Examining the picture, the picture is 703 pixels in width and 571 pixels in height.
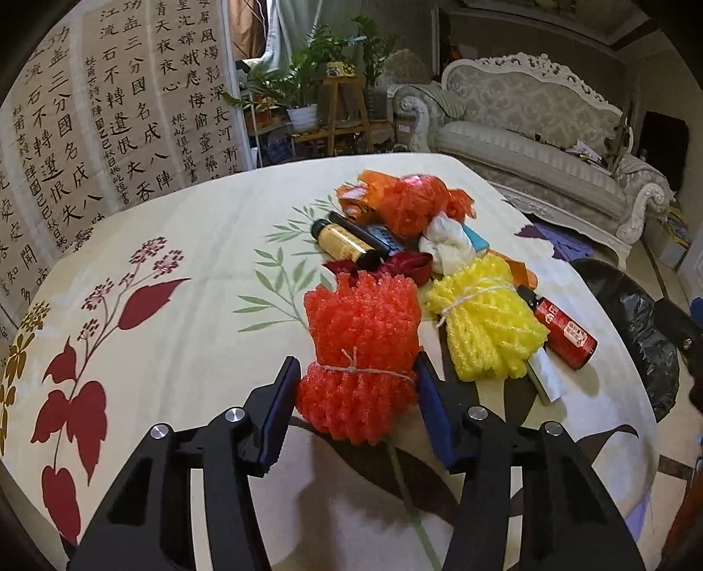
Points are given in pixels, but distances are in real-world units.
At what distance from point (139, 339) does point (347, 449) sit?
0.182m

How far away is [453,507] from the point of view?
9.1 cm

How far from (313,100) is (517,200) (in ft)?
4.283

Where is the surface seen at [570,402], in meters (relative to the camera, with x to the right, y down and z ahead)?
(0.134, 0.066, 0.118)

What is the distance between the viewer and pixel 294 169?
1.244 feet

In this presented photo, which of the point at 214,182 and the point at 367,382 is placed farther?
the point at 214,182

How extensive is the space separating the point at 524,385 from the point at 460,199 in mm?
144

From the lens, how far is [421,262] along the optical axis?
0.588ft

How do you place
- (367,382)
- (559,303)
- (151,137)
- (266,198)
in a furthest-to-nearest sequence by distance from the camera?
(151,137) → (266,198) → (559,303) → (367,382)

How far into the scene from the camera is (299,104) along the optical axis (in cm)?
110.1

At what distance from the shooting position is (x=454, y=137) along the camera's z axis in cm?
133.9

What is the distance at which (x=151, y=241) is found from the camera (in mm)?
269

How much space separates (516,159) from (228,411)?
1.673 m

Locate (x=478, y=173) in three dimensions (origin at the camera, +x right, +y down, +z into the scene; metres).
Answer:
(0.756, -0.750, 1.409)

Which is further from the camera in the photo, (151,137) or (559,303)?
(151,137)

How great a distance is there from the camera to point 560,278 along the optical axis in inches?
7.43

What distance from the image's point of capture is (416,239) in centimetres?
22.3

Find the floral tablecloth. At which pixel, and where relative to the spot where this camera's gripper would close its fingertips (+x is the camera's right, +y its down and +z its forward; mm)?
(176, 245), offset (-203, -91, 124)
